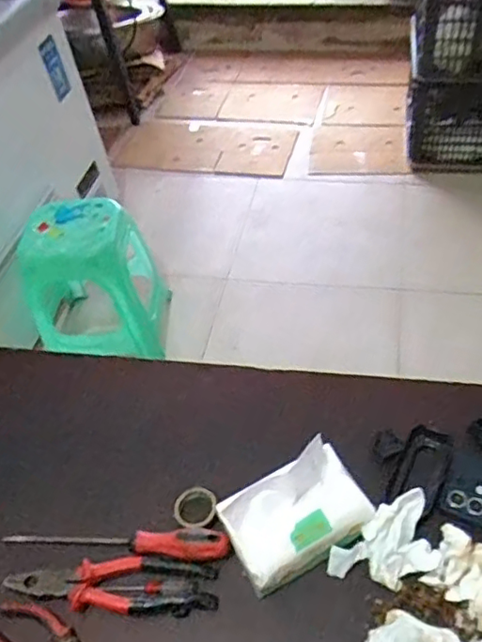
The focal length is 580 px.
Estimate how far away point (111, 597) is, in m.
0.584
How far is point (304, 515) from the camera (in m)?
0.574
